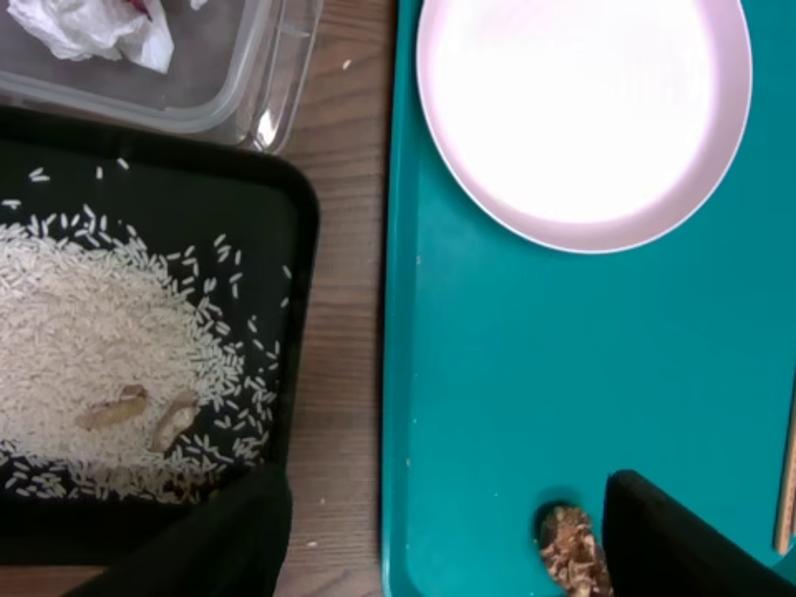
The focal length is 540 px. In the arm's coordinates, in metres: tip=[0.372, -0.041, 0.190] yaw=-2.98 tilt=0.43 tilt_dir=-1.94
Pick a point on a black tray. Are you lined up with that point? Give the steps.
Black tray: at (194, 191)
Going straight down, the gripper lands at: (362, 333)
Error right in the picture ≈ -0.081 m
Error up in the picture ≈ 0.071 m
Picture right, in the arm's axes = (cos(yaw), sin(yaw)) = (cos(-2.98), sin(-2.98)) = (-0.987, -0.161)
Picture up, in the arm's axes = (-sin(yaw), cos(yaw)) = (0.161, -0.987)
Move = error right · picture right + error up · picture up = -0.081 · (-0.987, -0.161) + 0.071 · (0.161, -0.987) = (0.091, -0.057) m
New position = tip + move = (0.372, -0.041) + (0.091, -0.057) = (0.463, -0.098) m
Length of the move = √(0.091² + (-0.057)²) = 0.107 m
Lined up (within 0.02 m)? 0.107 ≥ 0.02, so no
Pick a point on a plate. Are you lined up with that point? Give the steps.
Plate: at (586, 92)
Going straight down, the gripper lands at: (362, 333)
Error right in the picture ≈ 0.121 m
Error up in the picture ≈ 0.132 m
Picture right, in the arm's axes = (cos(yaw), sin(yaw)) = (cos(-2.98), sin(-2.98)) = (-0.987, -0.161)
Picture up, in the arm's axes = (-sin(yaw), cos(yaw)) = (0.161, -0.987)
Move = error right · picture right + error up · picture up = 0.121 · (-0.987, -0.161) + 0.132 · (0.161, -0.987) = (-0.098, -0.150) m
New position = tip + move = (0.372, -0.041) + (-0.098, -0.150) = (0.274, -0.191) m
Length of the move = √((-0.098)² + (-0.150)²) = 0.179 m
Lined up (within 0.02 m)? 0.179 ≥ 0.02, so no
